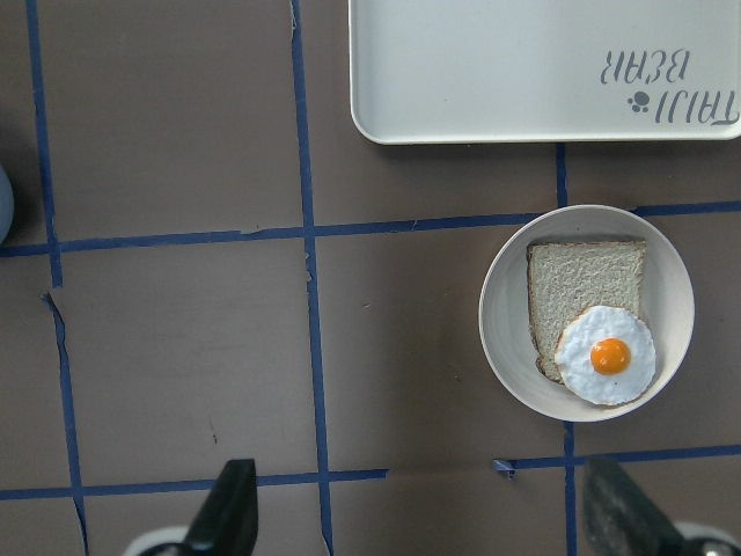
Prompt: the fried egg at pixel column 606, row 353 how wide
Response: 9.3 centimeters

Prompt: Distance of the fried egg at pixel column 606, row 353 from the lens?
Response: 48.6 centimeters

